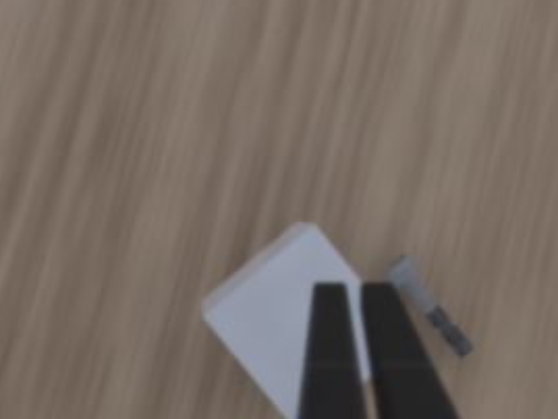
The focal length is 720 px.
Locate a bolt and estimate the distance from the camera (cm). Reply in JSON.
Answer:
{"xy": [426, 301], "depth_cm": 22.5}

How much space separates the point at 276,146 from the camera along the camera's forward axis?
0.750ft

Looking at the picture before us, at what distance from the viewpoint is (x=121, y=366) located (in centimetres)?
22.4

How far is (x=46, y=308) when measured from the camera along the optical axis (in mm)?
221

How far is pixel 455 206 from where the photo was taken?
9.26 inches

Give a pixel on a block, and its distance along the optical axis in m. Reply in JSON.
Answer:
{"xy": [281, 312], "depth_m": 0.194}
